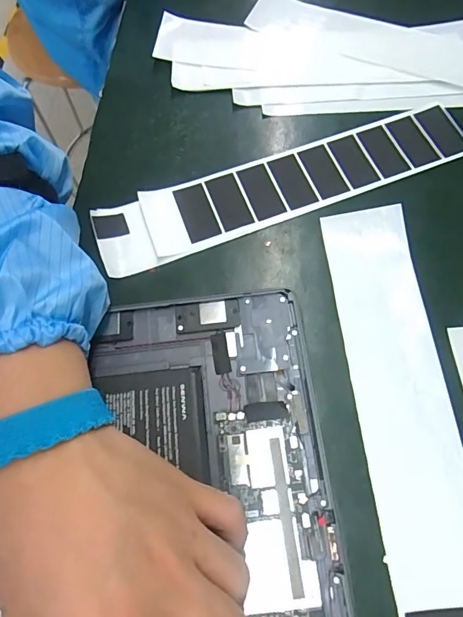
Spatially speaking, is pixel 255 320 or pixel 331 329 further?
pixel 331 329

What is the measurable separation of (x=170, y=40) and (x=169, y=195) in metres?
0.185

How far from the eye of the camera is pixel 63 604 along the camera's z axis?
16.2 cm

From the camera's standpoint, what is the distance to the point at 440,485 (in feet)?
0.847

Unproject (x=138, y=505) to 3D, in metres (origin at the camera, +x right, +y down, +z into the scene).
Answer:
(-0.040, 0.082, 0.185)

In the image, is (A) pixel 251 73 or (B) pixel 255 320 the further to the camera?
(A) pixel 251 73

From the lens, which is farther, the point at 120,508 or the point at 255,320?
the point at 255,320

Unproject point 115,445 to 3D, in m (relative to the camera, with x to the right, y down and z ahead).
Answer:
(-0.054, 0.062, 0.199)

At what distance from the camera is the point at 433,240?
31.5cm

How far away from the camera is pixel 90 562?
0.546 ft

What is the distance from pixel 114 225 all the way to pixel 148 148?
80mm

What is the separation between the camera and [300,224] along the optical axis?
311mm

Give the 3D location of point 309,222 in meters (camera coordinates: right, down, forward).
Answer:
(0.059, -0.066, 0.311)

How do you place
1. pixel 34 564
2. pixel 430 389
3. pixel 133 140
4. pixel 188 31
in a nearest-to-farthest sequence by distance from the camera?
1. pixel 34 564
2. pixel 430 389
3. pixel 133 140
4. pixel 188 31

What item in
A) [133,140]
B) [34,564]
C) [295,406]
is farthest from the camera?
[133,140]

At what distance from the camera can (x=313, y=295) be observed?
0.296m

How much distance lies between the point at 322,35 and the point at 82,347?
35.6cm

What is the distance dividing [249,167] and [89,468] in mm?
246

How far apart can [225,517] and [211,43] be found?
1.263ft

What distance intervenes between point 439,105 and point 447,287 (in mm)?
165

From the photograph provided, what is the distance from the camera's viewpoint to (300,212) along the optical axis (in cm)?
31.5

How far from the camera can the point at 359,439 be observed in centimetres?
26.9

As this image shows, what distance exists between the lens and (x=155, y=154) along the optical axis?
13.40 inches
